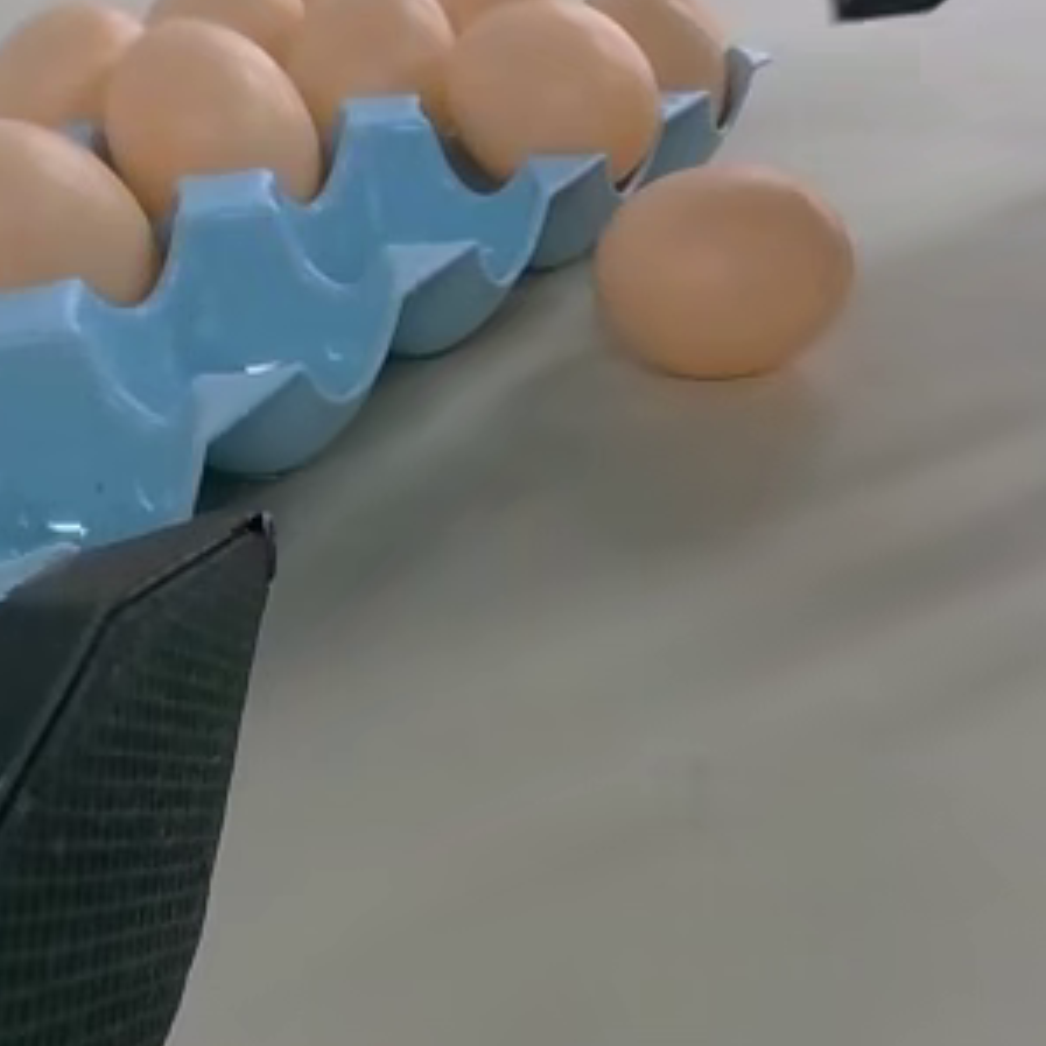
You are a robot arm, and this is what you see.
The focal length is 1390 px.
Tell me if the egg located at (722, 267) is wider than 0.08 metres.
no

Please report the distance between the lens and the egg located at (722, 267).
26.2 centimetres

